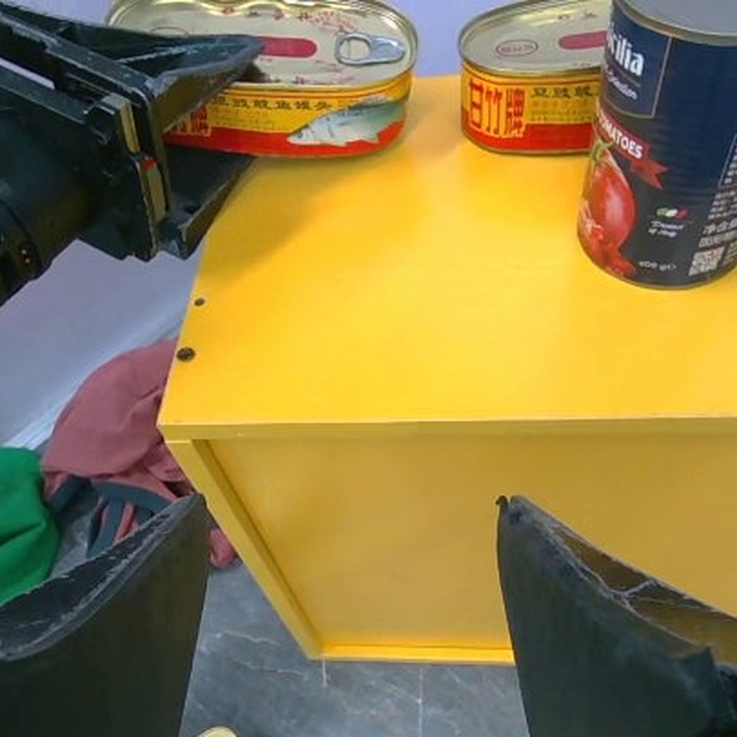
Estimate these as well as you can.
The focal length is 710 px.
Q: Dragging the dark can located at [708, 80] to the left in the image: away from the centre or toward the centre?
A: toward the centre
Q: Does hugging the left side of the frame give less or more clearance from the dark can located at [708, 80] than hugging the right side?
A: more
